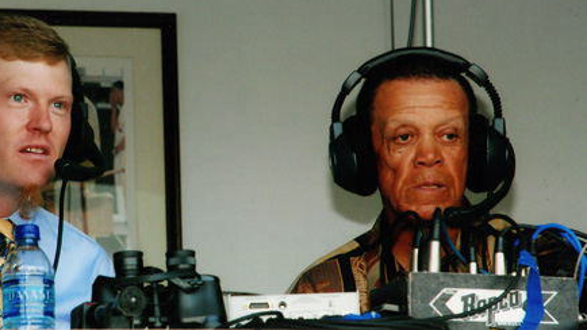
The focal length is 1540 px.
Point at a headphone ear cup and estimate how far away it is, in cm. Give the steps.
Position in the image: (353, 158)
Edges: (348, 118), (359, 194)
Span in pixels = √((359 - 348)² + (194 - 118)²) = 77 px
Physical span ≈ 10.9 cm
Distance from the camera = focal length × physical span / span in pixels = 1540 × 10.9 / 77 = 218.0 cm
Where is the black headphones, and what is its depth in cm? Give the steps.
Position in the image: (480, 133)
Edges: (332, 119), (511, 146)
Span in pixels = √((511 - 332)² + (146 - 119)²) = 181 px
Physical span ≈ 25.9 cm
Distance from the camera = focal length × physical span / span in pixels = 1540 × 25.9 / 181 = 220.4 cm
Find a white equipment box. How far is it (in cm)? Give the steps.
Position in the image: (294, 304)
Edges: (226, 306), (359, 303)
Span in pixels = √((359 - 226)² + (306 - 303)²) = 133 px
Physical span ≈ 15.3 cm
Distance from the camera = focal length × physical span / span in pixels = 1540 × 15.3 / 133 = 177.2 cm
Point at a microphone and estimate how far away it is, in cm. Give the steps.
Position in the image: (484, 203)
Edges: (451, 226), (515, 164)
Span in pixels = √((515 - 451)² + (226 - 164)²) = 89 px
Physical span ≈ 12.2 cm
Distance from the camera = focal length × physical span / span in pixels = 1540 × 12.2 / 89 = 211.1 cm
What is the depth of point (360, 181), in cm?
220.9
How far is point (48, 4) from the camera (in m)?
2.33
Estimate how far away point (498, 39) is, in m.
2.47
